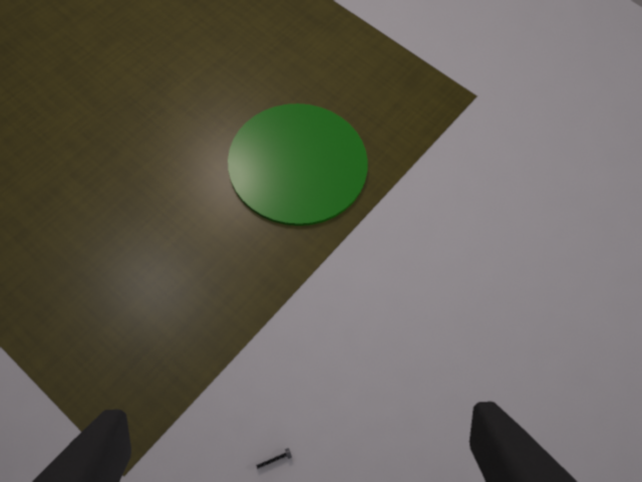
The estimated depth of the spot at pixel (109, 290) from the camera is 33.5 centimeters.
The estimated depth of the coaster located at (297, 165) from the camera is 37.4 centimeters.
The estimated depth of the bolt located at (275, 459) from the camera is 29.7 centimeters.
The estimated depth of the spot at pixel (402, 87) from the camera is 41.2 centimeters.
